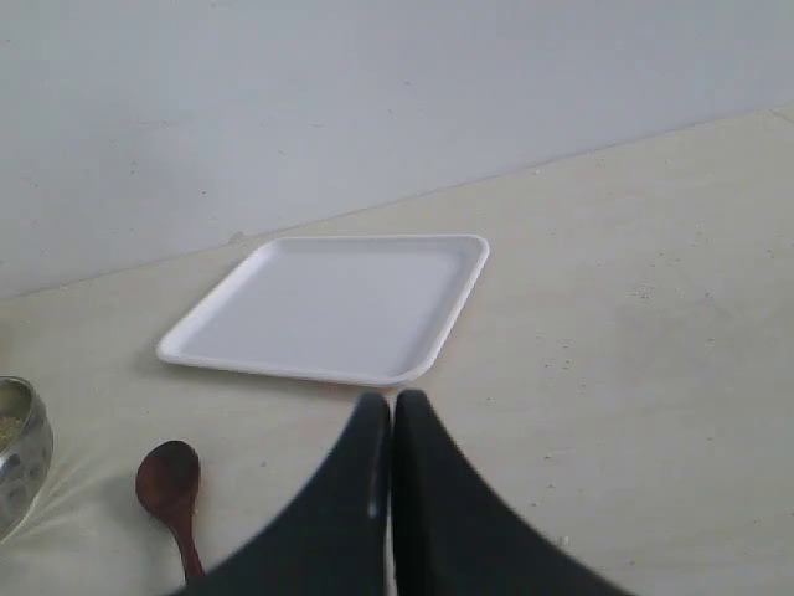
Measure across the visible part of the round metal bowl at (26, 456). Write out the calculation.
Real size ≈ 8.6 cm
Opposite edges: (26, 381), (26, 512)
Apparent size = 512 − 381 = 131 px
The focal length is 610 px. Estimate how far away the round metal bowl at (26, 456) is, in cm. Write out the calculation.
Depth = focal length × real size ÷ apparent size = 610 × 8.6 ÷ 131 = 40.0 cm
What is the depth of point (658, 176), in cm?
59.0
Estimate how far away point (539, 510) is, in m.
0.32
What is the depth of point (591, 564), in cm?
28.9
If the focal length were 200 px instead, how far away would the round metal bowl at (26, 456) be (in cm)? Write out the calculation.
Depth = focal length × real size ÷ apparent size = 200 × 8.6 ÷ 131 = 13.1 cm
